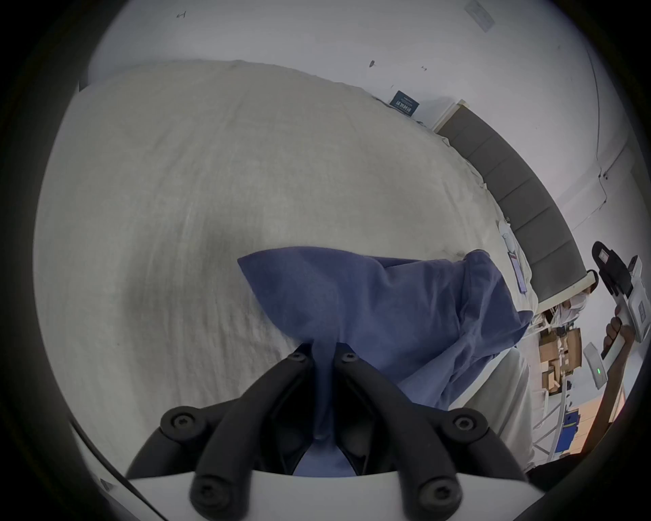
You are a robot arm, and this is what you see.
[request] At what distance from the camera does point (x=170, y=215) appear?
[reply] approximately 122 mm
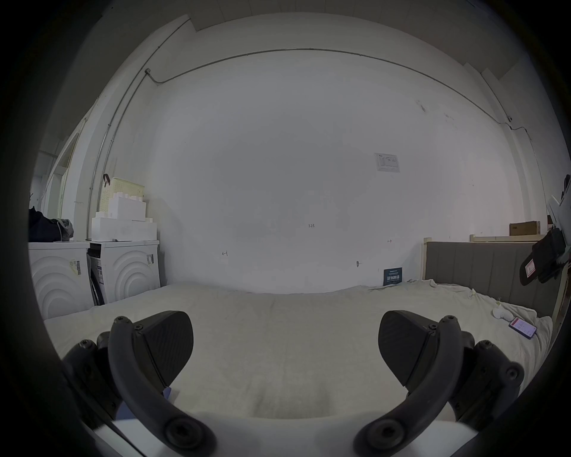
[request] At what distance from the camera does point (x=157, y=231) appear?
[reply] approximately 1277 mm
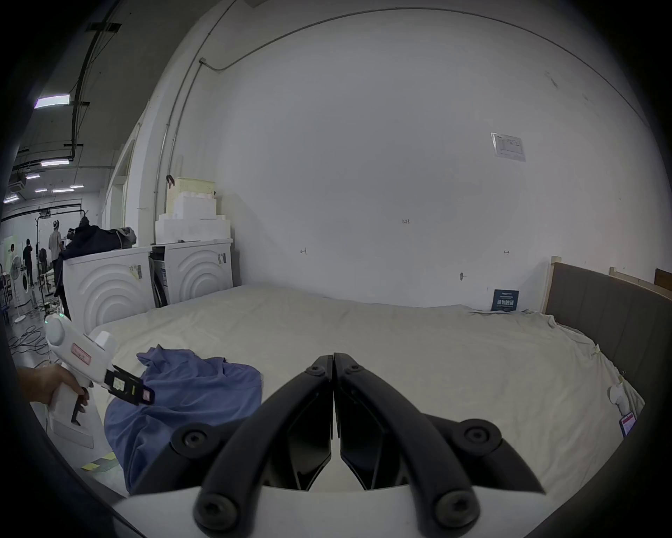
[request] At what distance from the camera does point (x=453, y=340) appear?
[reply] approximately 623 mm
